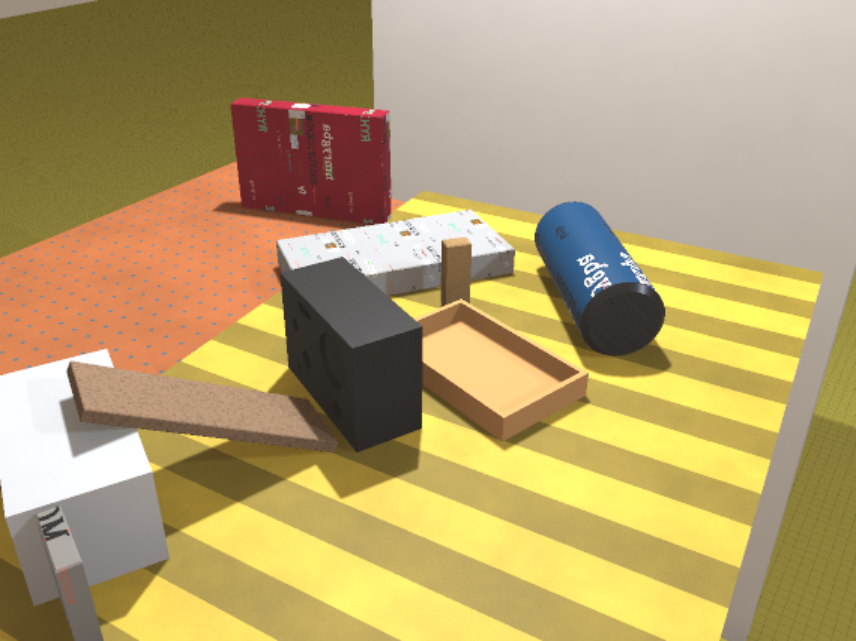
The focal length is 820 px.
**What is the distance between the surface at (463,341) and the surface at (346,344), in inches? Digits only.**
5

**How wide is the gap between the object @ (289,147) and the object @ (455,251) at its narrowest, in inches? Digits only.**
5

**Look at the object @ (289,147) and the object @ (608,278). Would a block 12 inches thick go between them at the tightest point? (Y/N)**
N

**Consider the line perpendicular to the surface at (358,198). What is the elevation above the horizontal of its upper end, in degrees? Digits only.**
0

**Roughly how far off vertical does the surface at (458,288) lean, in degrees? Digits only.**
0

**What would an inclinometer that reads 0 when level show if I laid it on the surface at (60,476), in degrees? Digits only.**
0

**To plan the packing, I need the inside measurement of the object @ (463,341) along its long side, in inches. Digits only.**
4

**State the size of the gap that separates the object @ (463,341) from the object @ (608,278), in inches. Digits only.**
1

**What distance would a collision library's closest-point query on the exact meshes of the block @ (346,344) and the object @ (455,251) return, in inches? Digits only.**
3

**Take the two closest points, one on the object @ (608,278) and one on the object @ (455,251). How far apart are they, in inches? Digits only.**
2

